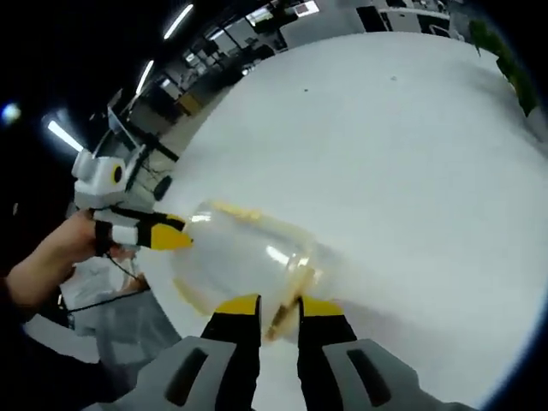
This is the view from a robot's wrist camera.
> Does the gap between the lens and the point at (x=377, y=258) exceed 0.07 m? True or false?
true
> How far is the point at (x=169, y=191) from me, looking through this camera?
0.523 m
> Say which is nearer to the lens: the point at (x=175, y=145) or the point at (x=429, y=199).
the point at (x=429, y=199)
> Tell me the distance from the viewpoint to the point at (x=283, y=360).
0.156 m
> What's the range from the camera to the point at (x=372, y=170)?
0.203 m
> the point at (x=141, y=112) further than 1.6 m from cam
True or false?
true
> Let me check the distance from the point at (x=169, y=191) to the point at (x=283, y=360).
0.570 m
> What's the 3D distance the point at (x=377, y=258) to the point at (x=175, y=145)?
4.345 m
